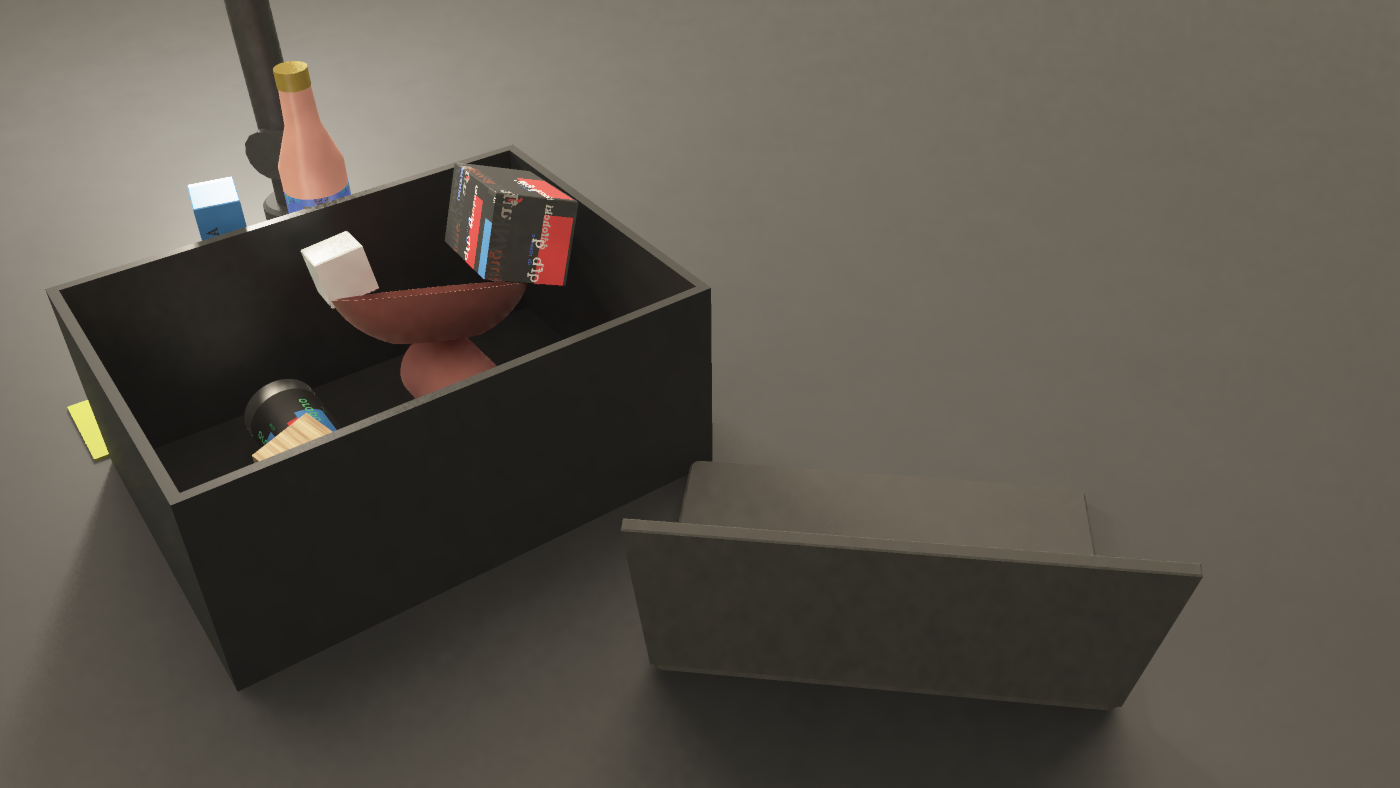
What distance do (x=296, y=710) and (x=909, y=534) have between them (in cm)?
45.3

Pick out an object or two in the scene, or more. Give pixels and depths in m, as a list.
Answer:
- laptop [898, 587]: 0.715 m
- block [339, 268]: 1.000 m

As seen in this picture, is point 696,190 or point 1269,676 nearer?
point 1269,676

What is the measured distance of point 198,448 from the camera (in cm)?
105.3

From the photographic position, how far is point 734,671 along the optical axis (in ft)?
2.781

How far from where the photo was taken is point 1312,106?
1.566m

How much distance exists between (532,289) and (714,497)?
32.5 cm

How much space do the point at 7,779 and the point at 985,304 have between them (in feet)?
2.937

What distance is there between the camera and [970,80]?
5.389ft

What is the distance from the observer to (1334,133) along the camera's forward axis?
150.5cm

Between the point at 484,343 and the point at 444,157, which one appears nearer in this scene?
the point at 484,343

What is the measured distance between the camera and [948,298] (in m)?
1.227

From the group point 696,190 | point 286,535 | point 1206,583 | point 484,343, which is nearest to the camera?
point 286,535

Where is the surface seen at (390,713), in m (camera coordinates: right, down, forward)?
(-0.206, 0.212, 0.834)

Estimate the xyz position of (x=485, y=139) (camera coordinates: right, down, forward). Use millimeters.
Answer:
(-260, -309, 1521)

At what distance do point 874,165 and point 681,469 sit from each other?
1.929 feet

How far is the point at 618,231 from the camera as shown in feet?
3.292

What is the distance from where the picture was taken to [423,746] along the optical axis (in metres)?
0.812
